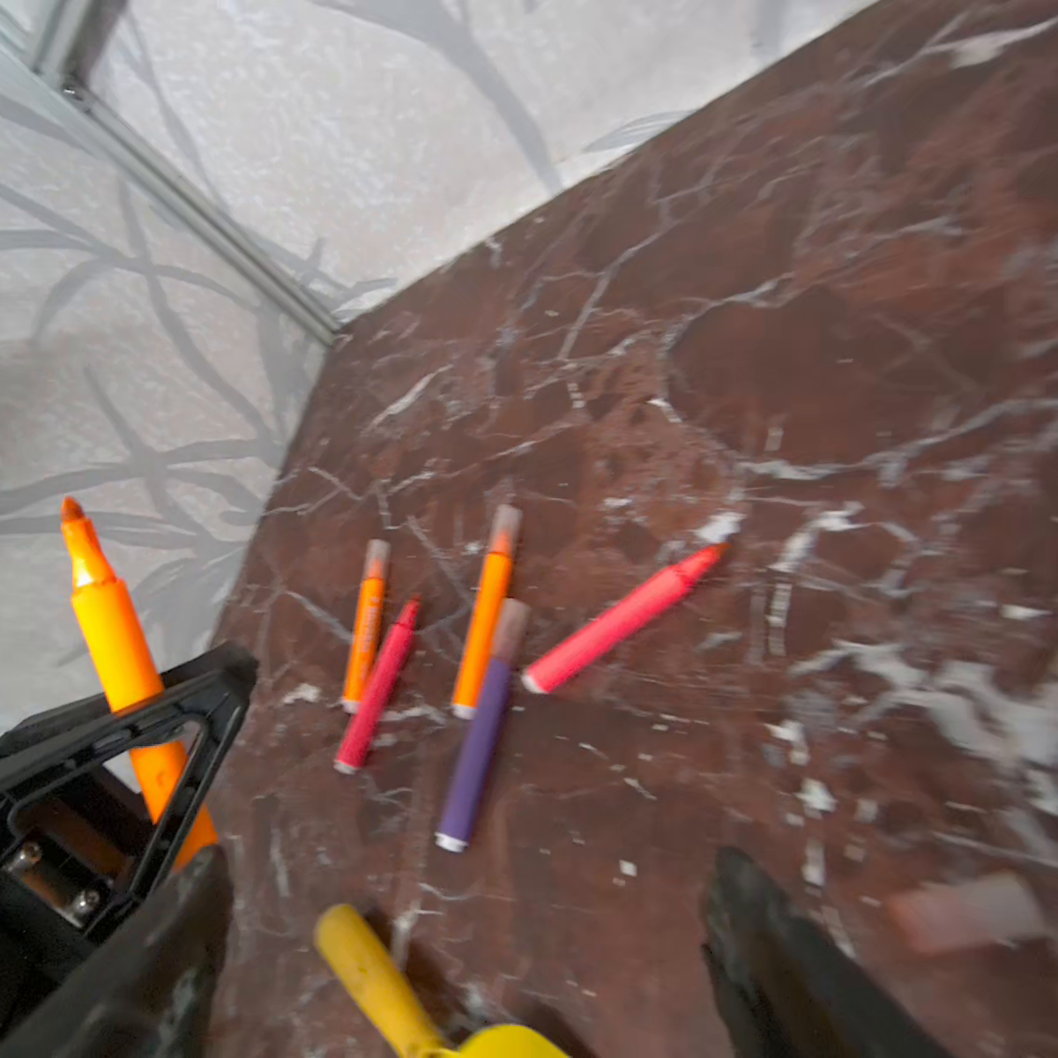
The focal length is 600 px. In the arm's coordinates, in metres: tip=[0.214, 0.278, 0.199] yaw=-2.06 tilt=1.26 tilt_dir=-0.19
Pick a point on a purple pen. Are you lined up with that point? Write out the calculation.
Purple pen: pixel (455, 831)
Spot straight below the gripper: (822, 964)
Offset right in the picture: about -0.156 m
Offset up in the picture: about 0.064 m
Picture right, in the arm's axes = (cos(yaw), sin(yaw)) = (cos(-2.06), sin(-2.06)) = (-0.470, -0.883)
Picture up, in the arm's axes = (-sin(yaw), cos(yaw)) = (0.883, -0.470)
Move = offset right * picture right + offset up * picture up = -0.156 * (-0.470, -0.883) + 0.064 * (0.883, -0.470) = (0.130, 0.108) m
New position = tip + move = (0.214, 0.278) + (0.130, 0.108) = (0.344, 0.386) m
Length of the move = sqrt(0.130^2 + 0.108^2) = 0.169 m
Lined up (within 0.02 m)? 0.169 >= 0.02, so no
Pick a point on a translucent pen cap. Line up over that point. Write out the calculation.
Translucent pen cap: pixel (508, 519)
Spot straight below the gripper: (822, 964)
Offset right in the picture: about -0.108 m
Offset up in the picture: about 0.239 m
Picture right, in the arm's axes = (cos(yaw), sin(yaw)) = (cos(-2.06), sin(-2.06)) = (-0.470, -0.883)
Picture up, in the arm's axes = (-sin(yaw), cos(yaw)) = (0.883, -0.470)
Move = offset right * picture right + offset up * picture up = -0.108 * (-0.470, -0.883) + 0.239 * (0.883, -0.470) = (0.262, -0.017) m
New position = tip + move = (0.214, 0.278) + (0.262, -0.017) = (0.476, 0.261) m
Length of the move = sqrt(0.262^2 + (-0.017)^2) = 0.263 m
Lined up before the move (within 0.02 m)? 0.263 >= 0.02, so no
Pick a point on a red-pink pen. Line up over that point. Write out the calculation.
Red-pink pen: pixel (672, 582)
Spot straight below the gripper: (822, 964)
Offset right in the picture: about -0.012 m
Offset up in the picture: about 0.148 m
Picture right, in the arm's axes = (cos(yaw), sin(yaw)) = (cos(-2.06), sin(-2.06)) = (-0.470, -0.883)
Picture up, in the arm's axes = (-sin(yaw), cos(yaw)) = (0.883, -0.470)
Move = offset right * picture right + offset up * picture up = -0.012 * (-0.470, -0.883) + 0.148 * (0.883, -0.470) = (0.136, -0.059) m
New position = tip + move = (0.214, 0.278) + (0.136, -0.059) = (0.350, 0.219) m
Length of the move = sqrt(0.136^2 + (-0.059)^2) = 0.148 m
Lined up before the move (within 0.02 m)? 0.148 >= 0.02, so no
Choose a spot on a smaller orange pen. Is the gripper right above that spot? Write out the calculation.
Smaller orange pen: pixel (367, 626)
Spot straight below the gripper: (822, 964)
Offset right in the picture: about -0.241 m
Offset up in the picture: about 0.213 m
Picture right, in the arm's axes = (cos(yaw), sin(yaw)) = (cos(-2.06), sin(-2.06)) = (-0.470, -0.883)
Picture up, in the arm's axes = (-sin(yaw), cos(yaw)) = (0.883, -0.470)
Move = offset right * picture right + offset up * picture up = -0.241 * (-0.470, -0.883) + 0.213 * (0.883, -0.470) = (0.301, 0.113) m
New position = tip + move = (0.214, 0.278) + (0.301, 0.113) = (0.515, 0.391) m
Length of the move = sqrt(0.301^2 + 0.113^2) = 0.322 m
Lined up (within 0.02 m)? 0.322 >= 0.02, so no
